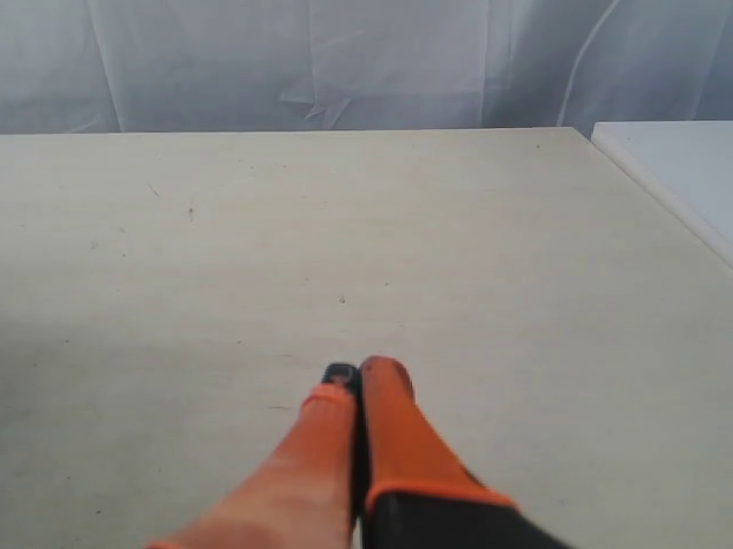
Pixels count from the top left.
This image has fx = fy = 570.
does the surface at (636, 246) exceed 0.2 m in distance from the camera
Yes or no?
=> yes
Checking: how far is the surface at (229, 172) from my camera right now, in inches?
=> 23.2 in
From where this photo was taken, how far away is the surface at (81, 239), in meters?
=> 0.482 m
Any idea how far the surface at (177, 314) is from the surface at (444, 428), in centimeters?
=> 20.5 cm
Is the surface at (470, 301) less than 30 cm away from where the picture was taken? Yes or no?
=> no
